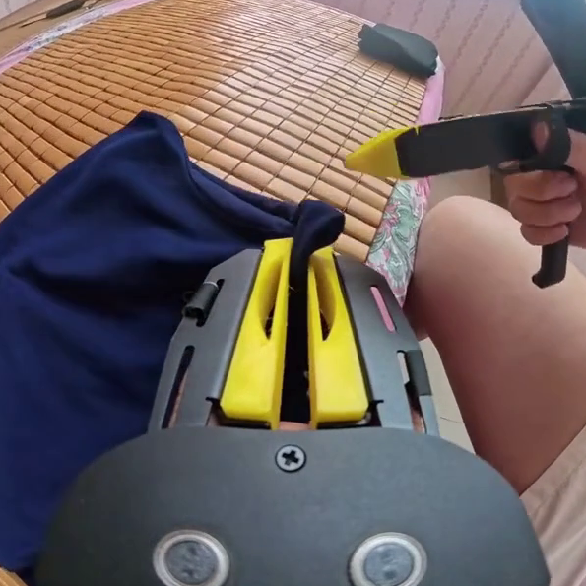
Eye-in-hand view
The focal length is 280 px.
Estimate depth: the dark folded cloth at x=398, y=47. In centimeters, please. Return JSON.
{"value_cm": 37.5}
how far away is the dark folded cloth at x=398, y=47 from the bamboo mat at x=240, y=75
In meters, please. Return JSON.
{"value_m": 0.335}
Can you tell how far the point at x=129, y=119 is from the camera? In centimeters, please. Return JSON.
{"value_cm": 25.5}
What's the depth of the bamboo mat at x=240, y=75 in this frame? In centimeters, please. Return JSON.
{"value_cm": 31.6}
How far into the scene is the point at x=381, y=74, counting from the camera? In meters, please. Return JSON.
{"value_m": 0.385}
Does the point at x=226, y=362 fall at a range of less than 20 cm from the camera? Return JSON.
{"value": true}
